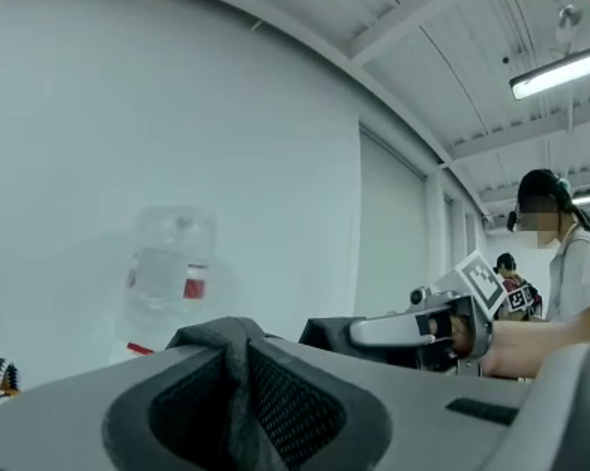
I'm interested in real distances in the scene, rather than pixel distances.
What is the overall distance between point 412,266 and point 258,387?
255.1 centimetres

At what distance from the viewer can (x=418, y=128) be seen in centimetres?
216.5

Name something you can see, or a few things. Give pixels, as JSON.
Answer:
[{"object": "water bottle", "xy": [165, 279]}, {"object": "white wall", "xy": [33, 123]}]

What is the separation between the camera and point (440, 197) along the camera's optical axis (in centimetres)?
278.6

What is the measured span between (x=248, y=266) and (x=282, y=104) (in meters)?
0.983

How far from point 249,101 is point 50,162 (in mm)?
1026

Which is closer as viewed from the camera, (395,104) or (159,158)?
(159,158)

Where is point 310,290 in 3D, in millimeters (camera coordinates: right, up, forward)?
(85, -295, 1227)

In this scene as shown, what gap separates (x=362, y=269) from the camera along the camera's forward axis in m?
1.726

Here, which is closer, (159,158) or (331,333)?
(331,333)

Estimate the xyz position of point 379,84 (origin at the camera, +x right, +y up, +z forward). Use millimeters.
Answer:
(741, 1220, 1684)

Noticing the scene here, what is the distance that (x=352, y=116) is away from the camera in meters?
1.714

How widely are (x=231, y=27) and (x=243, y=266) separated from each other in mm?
1506

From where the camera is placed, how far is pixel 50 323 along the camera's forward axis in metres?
0.497

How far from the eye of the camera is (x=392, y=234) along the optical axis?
209.8cm

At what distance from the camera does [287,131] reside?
4.131 ft

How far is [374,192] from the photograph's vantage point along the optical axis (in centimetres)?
198.0

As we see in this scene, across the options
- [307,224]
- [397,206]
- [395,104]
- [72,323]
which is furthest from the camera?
[397,206]
